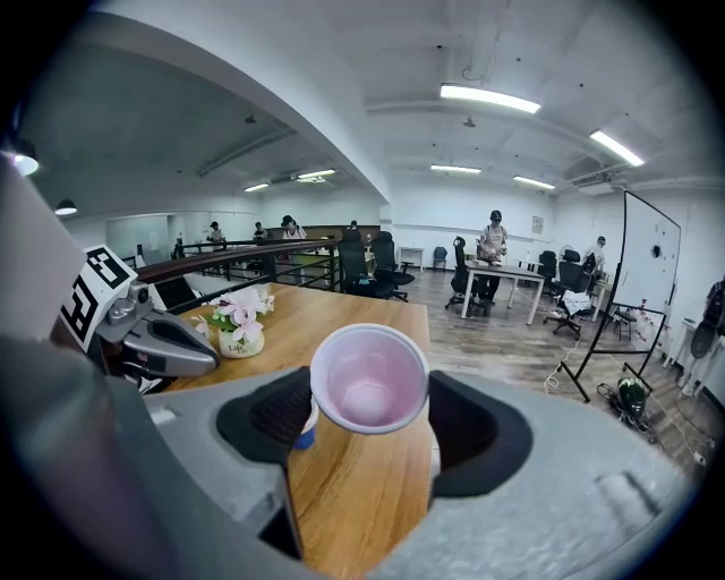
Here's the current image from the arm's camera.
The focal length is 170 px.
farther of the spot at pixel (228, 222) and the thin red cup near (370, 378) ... The spot at pixel (228, 222).
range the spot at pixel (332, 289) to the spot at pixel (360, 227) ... 362 cm.
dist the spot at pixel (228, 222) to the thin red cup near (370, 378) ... 712 cm.
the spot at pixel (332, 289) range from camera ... 244 cm.
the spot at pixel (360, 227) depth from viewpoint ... 547 cm.
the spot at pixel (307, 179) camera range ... 477 cm.
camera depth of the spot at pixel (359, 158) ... 249 cm.
